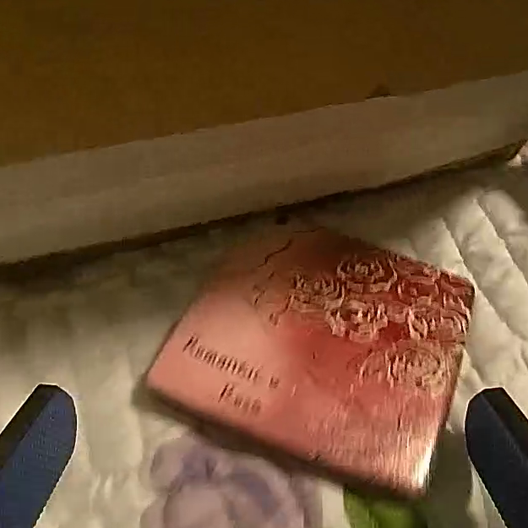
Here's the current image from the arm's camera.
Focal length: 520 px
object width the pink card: 6.9cm
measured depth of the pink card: 12.4cm
